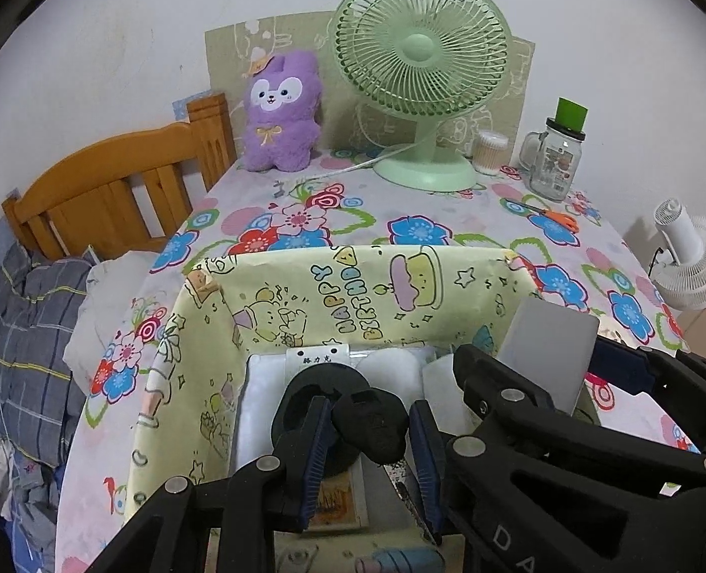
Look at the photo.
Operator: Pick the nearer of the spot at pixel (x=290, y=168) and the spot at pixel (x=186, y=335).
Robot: spot at pixel (x=186, y=335)
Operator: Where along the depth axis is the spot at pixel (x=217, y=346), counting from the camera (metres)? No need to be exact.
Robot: 0.17
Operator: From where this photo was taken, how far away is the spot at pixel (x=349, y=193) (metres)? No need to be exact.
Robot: 0.42
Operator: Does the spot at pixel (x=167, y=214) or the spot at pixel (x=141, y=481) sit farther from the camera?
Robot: spot at pixel (x=167, y=214)
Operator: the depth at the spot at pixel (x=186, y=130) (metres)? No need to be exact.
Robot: 0.48
